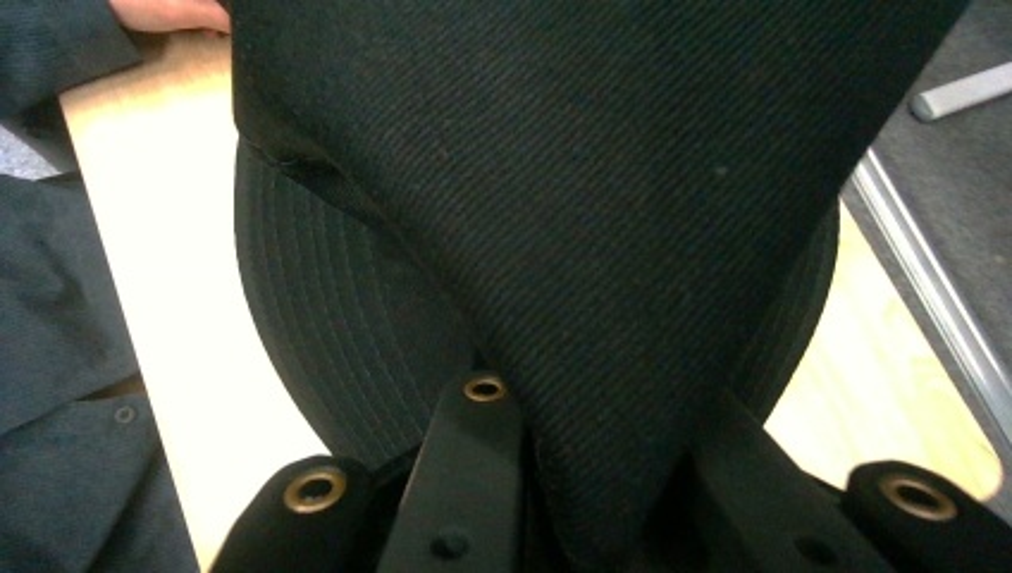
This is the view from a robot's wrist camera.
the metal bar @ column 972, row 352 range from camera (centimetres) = 109.2
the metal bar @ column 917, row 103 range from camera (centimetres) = 119.0
